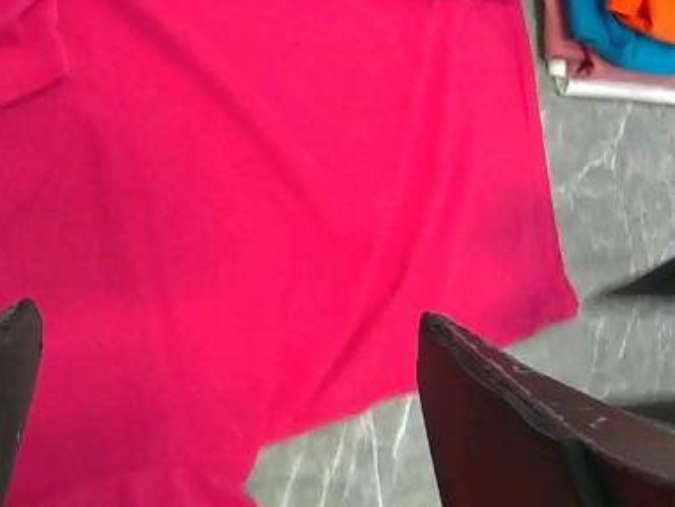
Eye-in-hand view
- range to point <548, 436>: 3 inches
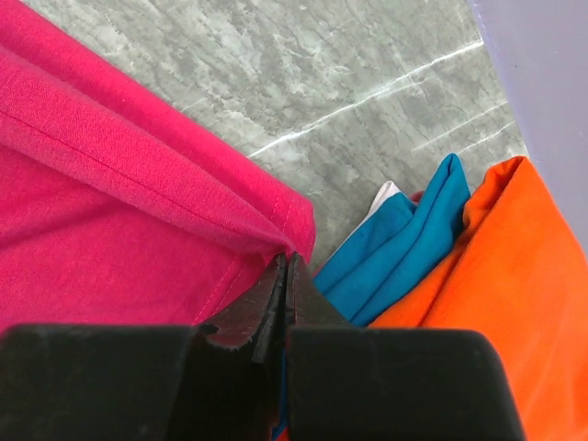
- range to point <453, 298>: 6 inches
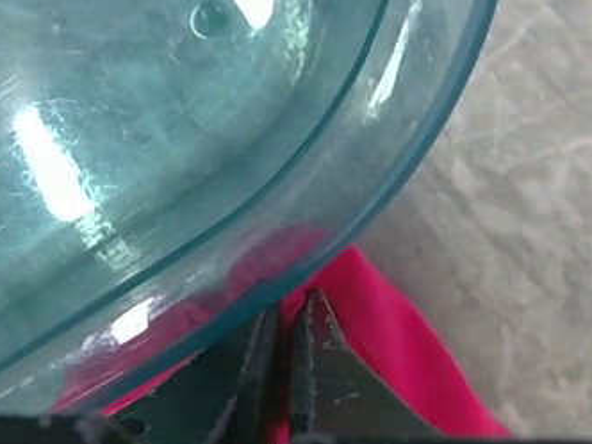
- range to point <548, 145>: 7 inches
